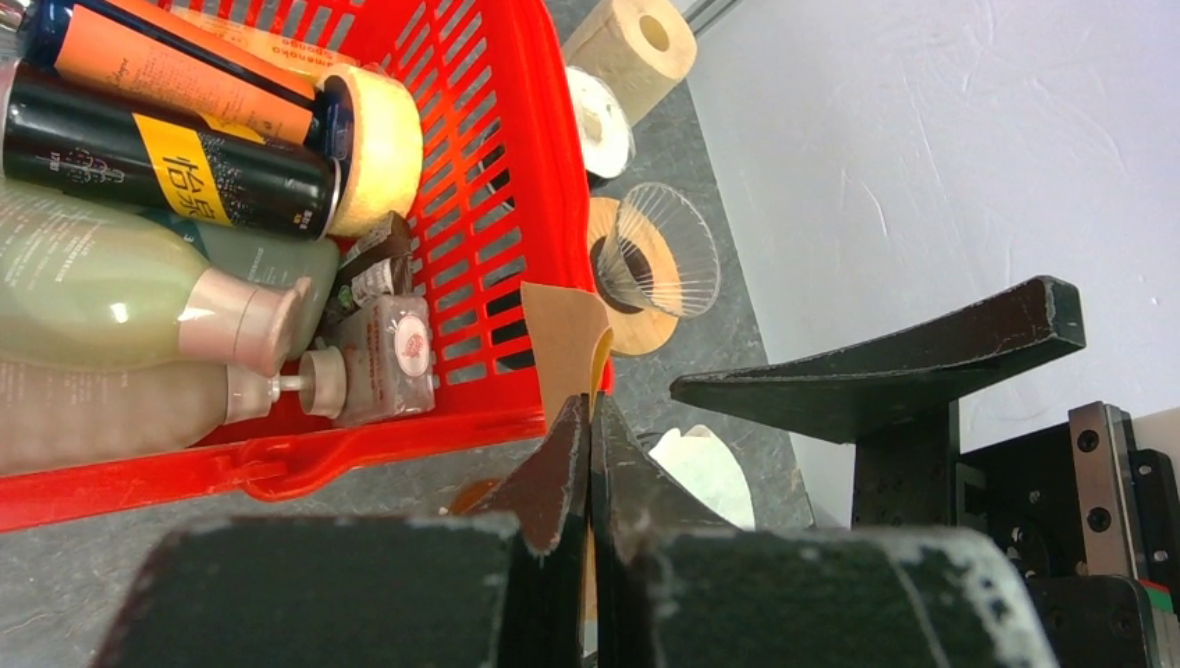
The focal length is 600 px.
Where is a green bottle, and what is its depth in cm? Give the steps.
Location: (116, 299)
Edges: (118, 367), (156, 226)
Span in pixels = sqrt((156 - 118)**2 + (367 - 226)**2) = 146 px
Actual span ~ 7.0 cm
Depth = focal length * actual span / span in pixels = 600 * 7.0 / 146 = 28.8 cm
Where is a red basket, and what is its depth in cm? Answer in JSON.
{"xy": [484, 34], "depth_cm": 32.5}
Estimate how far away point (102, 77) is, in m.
0.298
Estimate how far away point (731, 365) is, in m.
0.721
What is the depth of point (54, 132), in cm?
27.2
